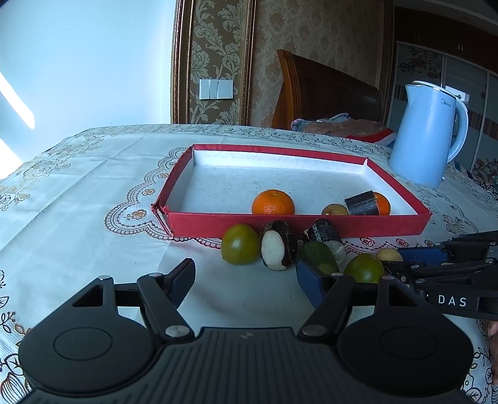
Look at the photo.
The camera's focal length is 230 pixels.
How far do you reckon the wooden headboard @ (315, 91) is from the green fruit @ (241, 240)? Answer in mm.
1424

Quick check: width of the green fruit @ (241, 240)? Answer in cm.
3.1

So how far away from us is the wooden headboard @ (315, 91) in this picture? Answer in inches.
51.4

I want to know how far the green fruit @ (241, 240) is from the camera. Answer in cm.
18.3

